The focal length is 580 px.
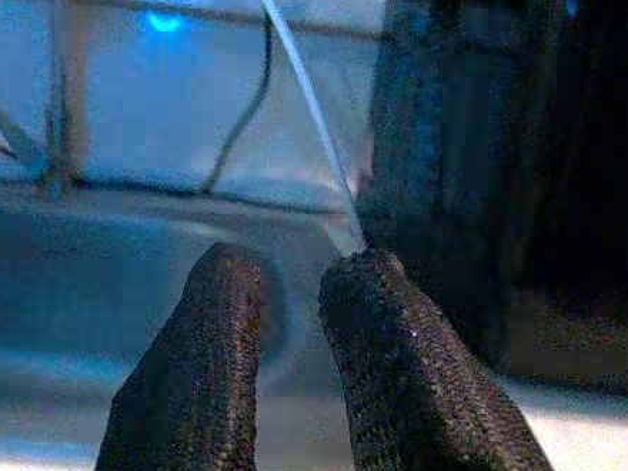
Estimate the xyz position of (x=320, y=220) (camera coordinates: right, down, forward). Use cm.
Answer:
(0.5, -1.4, 56.1)

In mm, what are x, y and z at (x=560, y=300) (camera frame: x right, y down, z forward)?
(105, 28, 257)

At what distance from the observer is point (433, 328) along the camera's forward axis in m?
0.077

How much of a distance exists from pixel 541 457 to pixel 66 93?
563 millimetres

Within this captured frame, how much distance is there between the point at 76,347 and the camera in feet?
1.736

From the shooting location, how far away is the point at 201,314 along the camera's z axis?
7.7 cm

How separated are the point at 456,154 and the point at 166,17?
1.215ft

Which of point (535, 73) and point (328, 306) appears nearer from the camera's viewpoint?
point (328, 306)

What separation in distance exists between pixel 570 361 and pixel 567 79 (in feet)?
0.400

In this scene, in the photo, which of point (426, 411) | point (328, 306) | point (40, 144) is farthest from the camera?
point (40, 144)

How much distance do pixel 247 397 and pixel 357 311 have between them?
0.093 feet

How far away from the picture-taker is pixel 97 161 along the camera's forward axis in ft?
1.936

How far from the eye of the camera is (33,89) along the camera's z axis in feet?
1.829

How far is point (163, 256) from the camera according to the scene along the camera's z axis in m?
0.517

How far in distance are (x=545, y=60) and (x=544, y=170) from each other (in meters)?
0.045

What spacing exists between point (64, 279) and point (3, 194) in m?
0.106

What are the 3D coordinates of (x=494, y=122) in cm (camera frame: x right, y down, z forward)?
(8.5, -5.4, 28.0)

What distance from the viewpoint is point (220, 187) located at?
0.604 m

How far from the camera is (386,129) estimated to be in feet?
1.492

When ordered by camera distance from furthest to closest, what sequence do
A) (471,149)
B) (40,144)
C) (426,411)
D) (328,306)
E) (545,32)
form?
(40,144)
(471,149)
(545,32)
(328,306)
(426,411)

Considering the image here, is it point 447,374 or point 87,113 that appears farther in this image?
point 87,113

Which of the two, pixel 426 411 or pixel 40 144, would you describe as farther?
pixel 40 144

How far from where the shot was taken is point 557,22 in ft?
0.790
